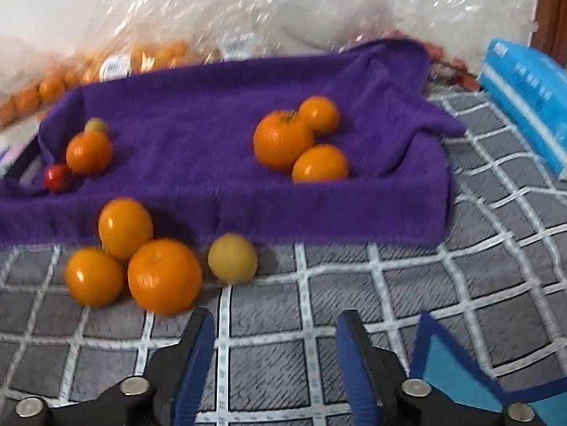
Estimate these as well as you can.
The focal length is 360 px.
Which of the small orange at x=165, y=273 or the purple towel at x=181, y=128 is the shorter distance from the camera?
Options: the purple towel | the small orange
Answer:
the small orange
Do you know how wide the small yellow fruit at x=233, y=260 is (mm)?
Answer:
26 mm.
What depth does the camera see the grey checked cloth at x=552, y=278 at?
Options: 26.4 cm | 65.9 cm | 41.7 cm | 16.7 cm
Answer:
16.7 cm
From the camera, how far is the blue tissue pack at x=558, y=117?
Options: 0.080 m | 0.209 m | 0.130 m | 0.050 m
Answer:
0.209 m
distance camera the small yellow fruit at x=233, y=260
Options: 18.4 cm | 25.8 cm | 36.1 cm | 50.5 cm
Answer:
18.4 cm
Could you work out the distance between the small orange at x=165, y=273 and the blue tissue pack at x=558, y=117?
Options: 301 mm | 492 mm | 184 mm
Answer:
301 mm
